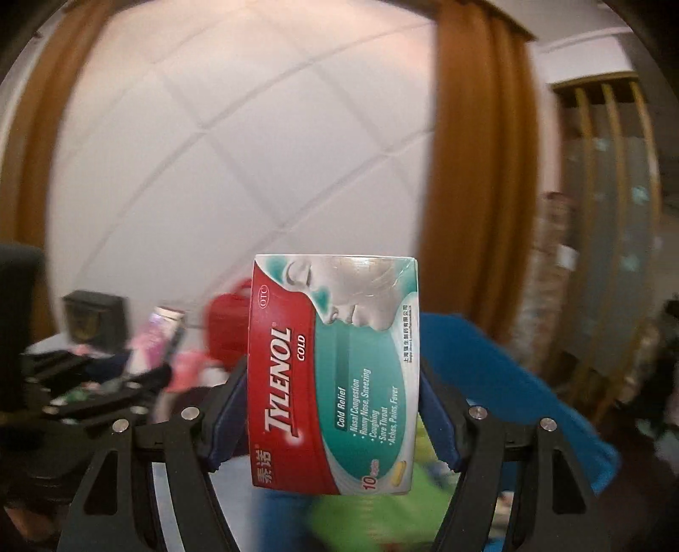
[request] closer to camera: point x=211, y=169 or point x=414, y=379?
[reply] point x=414, y=379
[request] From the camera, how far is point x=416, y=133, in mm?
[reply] 743 mm
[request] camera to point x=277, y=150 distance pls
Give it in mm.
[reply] 686 mm
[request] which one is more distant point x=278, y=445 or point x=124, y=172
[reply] point x=124, y=172
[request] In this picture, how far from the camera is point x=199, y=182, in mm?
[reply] 664 mm
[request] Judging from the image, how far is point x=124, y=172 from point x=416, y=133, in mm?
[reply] 987 mm
